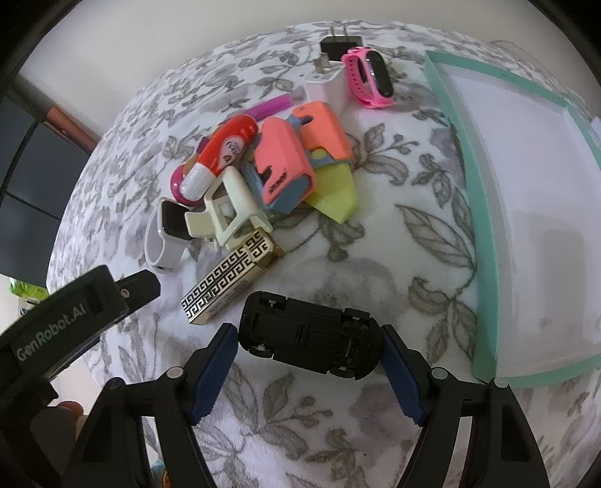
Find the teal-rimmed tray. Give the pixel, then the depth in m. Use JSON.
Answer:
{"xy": [485, 271], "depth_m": 0.101}

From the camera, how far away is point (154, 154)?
242 millimetres

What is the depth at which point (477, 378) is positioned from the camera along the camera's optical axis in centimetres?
9.4

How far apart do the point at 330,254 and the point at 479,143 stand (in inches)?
6.25

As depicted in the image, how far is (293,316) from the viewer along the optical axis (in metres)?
0.11

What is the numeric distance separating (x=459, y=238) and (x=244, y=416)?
0.19 metres

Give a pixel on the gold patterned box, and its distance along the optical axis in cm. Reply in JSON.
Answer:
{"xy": [230, 279], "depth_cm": 14.2}

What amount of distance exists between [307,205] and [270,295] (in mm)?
72

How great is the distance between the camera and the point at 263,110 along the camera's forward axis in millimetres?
190

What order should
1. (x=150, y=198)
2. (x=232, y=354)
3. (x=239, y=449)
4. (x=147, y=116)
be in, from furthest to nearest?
1. (x=147, y=116)
2. (x=150, y=198)
3. (x=239, y=449)
4. (x=232, y=354)

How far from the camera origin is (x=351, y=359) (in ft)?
0.33

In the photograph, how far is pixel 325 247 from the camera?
0.481 ft

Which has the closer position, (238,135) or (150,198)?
(238,135)

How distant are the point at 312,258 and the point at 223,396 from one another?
0.382 feet

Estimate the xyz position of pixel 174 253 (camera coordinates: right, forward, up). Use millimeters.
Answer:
(-103, 164, 9)

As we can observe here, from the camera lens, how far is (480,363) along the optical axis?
92 millimetres

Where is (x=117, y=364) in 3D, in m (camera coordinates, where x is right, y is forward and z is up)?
(-0.207, 0.174, -0.110)

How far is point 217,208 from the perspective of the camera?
0.15 m

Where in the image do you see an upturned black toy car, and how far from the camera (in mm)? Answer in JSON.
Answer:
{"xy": [308, 343], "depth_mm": 107}

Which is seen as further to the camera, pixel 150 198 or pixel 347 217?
pixel 150 198
